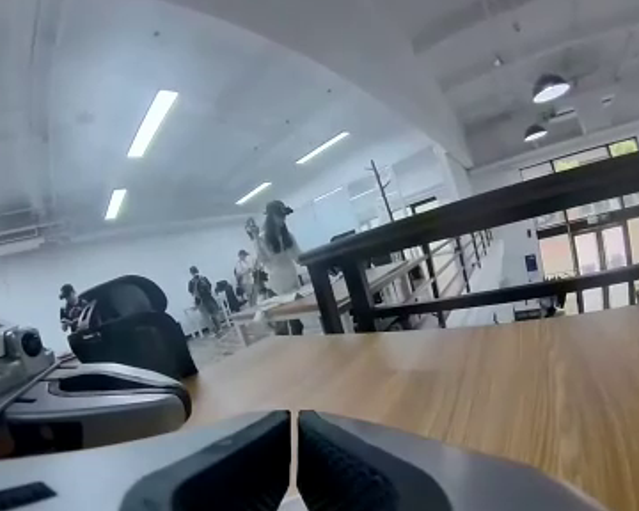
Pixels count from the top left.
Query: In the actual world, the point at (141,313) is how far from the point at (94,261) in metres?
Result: 5.72
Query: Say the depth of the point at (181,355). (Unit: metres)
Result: 0.69
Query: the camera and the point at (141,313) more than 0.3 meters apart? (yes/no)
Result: yes
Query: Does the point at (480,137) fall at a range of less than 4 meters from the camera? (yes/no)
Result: no
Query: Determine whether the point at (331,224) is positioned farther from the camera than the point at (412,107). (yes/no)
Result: yes
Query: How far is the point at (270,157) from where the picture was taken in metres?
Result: 5.95
